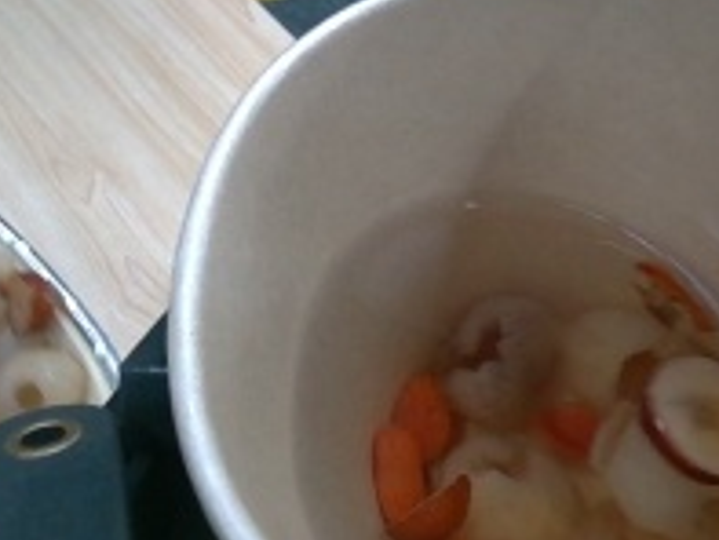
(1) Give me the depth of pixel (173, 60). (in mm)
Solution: 492 mm
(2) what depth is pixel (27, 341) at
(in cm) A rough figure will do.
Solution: 21 cm
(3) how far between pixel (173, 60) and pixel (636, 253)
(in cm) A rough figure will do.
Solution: 42 cm
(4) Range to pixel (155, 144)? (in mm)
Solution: 445 mm
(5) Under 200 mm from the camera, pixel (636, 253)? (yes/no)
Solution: yes
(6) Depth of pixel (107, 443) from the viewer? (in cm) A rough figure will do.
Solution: 7 cm
